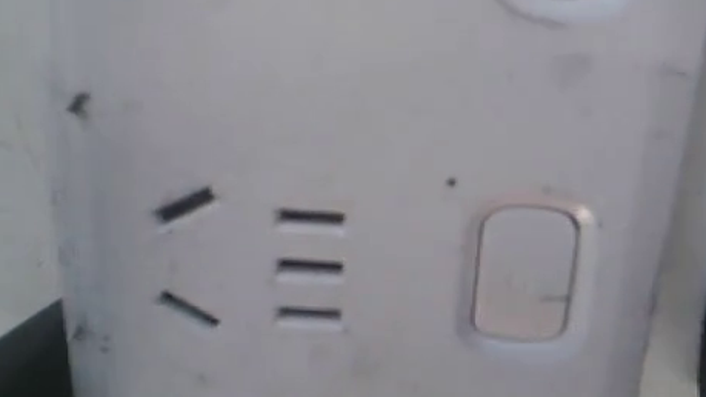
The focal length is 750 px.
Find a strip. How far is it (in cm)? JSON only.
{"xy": [365, 96], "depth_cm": 7.8}
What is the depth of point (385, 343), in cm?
8.8
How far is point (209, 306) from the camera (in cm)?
8.7
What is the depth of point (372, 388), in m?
0.09
